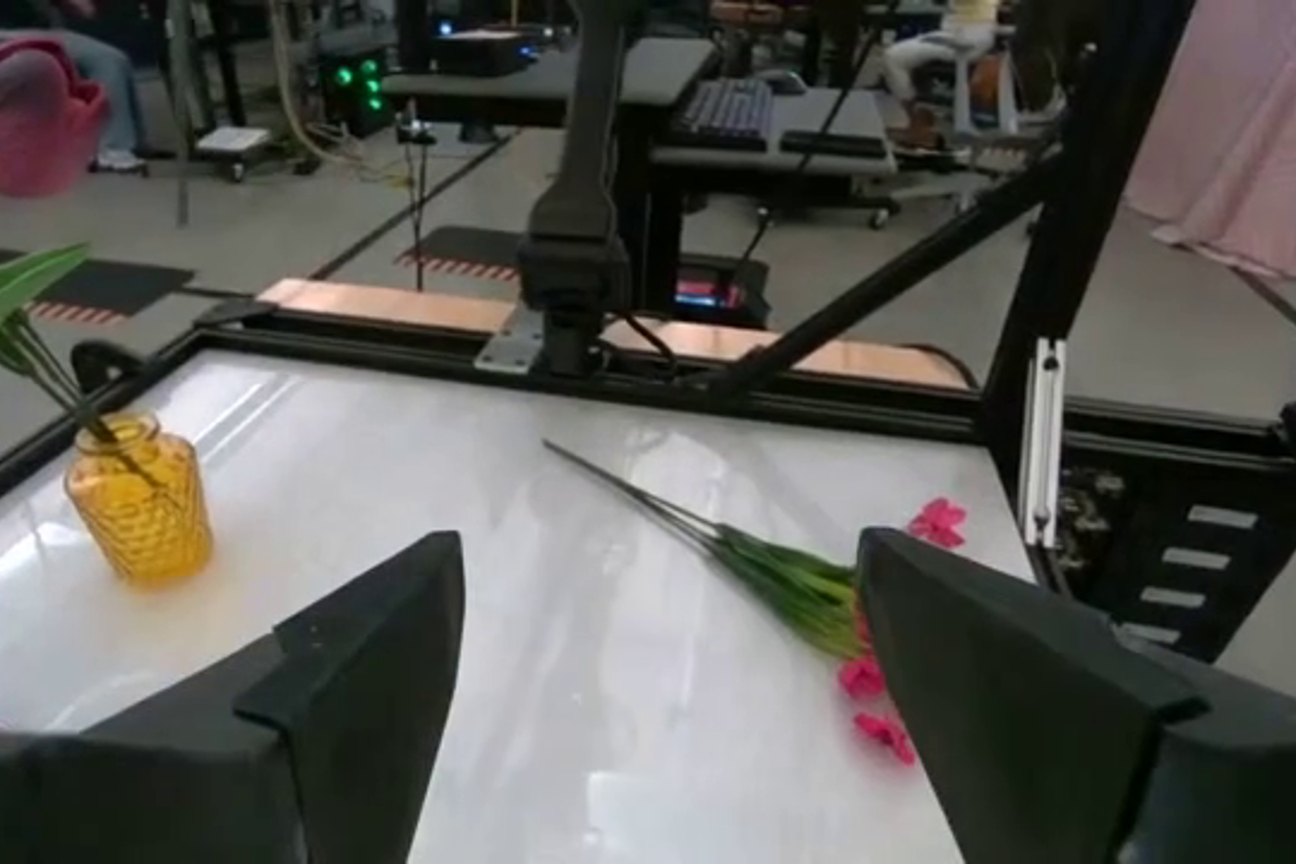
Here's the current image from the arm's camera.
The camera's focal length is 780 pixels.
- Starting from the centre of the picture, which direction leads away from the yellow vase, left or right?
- right
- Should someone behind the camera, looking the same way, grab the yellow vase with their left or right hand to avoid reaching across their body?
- left
